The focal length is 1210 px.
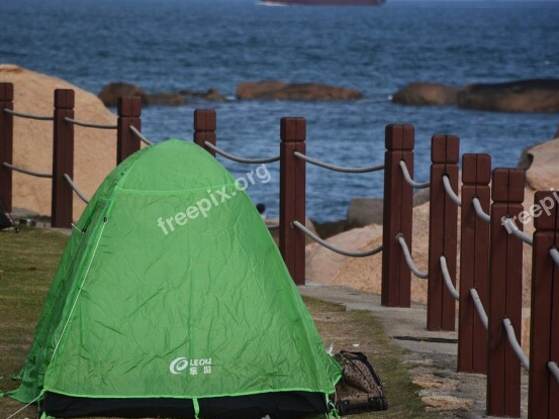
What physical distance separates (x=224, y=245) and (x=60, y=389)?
105 cm

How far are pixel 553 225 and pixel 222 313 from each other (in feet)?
5.87

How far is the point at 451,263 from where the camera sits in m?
7.57

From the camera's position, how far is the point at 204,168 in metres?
6.09

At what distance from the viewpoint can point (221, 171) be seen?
6.17 m

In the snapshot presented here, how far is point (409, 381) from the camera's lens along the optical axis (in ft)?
20.9

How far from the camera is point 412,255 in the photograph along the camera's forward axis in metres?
10.2

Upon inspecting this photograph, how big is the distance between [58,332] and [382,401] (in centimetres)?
163

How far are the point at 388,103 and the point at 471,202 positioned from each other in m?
45.2

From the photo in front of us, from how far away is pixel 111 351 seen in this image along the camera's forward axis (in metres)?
5.66

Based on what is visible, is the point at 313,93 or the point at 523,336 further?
the point at 313,93

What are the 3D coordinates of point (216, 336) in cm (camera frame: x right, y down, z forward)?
(-30, 61, 574)

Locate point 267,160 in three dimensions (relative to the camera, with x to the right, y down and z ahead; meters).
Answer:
(-0.10, -0.40, 9.78)

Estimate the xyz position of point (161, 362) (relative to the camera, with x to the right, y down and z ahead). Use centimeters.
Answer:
(-55, 72, 565)

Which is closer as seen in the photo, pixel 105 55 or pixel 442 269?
pixel 442 269

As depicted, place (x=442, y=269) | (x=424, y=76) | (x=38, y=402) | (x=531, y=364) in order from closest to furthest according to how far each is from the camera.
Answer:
(x=531, y=364) → (x=38, y=402) → (x=442, y=269) → (x=424, y=76)

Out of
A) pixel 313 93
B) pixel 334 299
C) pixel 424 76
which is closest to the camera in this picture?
pixel 334 299

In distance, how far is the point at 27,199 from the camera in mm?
13699

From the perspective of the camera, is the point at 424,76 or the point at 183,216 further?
the point at 424,76

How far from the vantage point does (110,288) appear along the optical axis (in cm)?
578

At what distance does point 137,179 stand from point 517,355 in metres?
2.03

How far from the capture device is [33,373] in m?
5.93

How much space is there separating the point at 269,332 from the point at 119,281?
76cm
